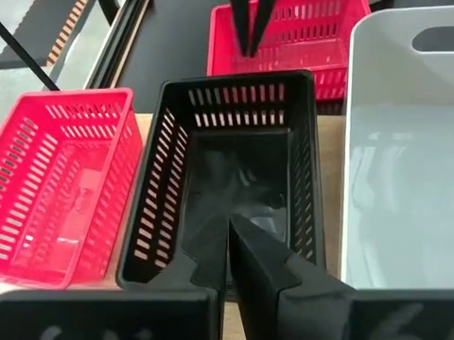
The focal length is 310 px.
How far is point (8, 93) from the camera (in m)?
1.863
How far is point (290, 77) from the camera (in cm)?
21.9
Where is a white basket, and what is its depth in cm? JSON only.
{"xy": [424, 150], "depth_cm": 21.7}
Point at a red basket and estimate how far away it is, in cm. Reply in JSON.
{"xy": [41, 184], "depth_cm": 27.5}
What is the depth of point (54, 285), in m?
0.175
